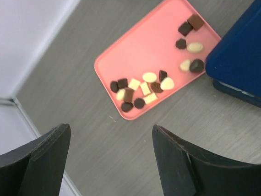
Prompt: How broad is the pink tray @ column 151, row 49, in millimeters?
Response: Roughly 307 millimeters.

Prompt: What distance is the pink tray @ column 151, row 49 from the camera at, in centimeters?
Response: Roughly 49 centimeters.

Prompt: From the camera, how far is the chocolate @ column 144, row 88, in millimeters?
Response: Roughly 475 millimeters.

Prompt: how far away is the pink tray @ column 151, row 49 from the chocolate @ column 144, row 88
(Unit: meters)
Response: Roughly 0.11 meters.

